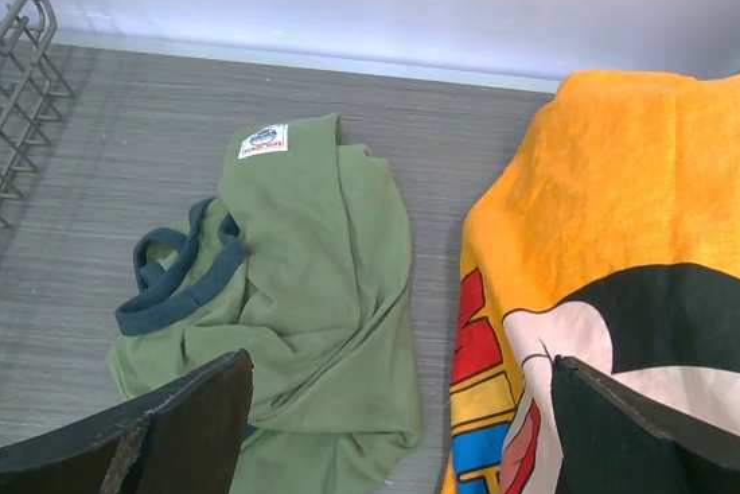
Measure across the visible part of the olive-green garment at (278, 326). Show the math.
Actual size ≈ 22.5 cm
Edge pixels: (120, 387), (408, 277)
Apparent size = √((408 − 120)² + (387 − 277)²) = 308 px
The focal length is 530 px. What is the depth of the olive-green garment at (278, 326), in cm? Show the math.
Distance from the camera = focal length × actual size / apparent size = 530 × 22.5 / 308 = 38.7 cm
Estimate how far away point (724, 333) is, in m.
0.225
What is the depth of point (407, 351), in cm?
39.3
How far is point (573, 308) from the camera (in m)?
0.298
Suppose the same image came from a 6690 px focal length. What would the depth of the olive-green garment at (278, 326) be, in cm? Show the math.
Distance from the camera = focal length × actual size / apparent size = 6690 × 22.5 / 308 = 488.7 cm
